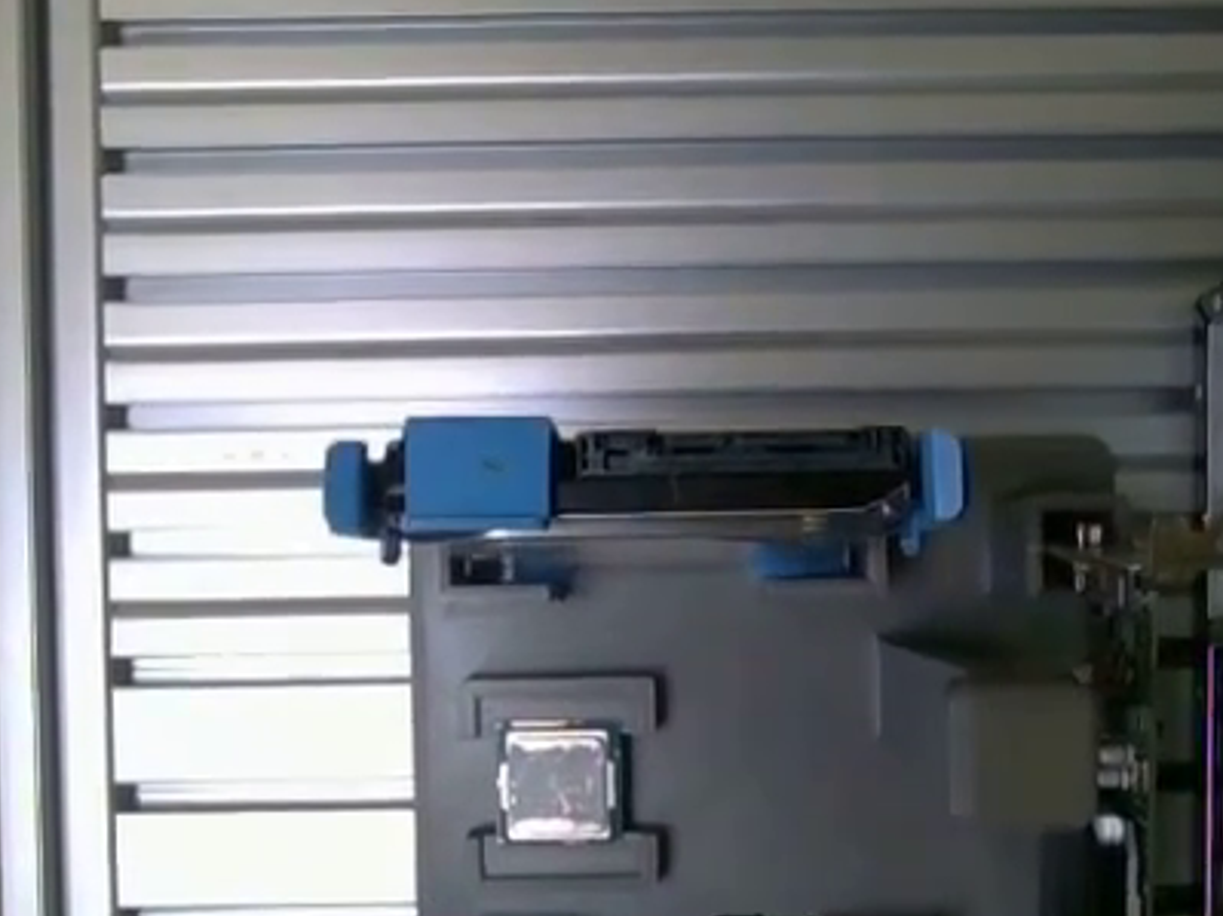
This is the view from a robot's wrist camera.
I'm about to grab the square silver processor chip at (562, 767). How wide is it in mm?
It's about 34 millimeters across.
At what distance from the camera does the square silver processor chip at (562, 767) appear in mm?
It's 358 millimeters away.
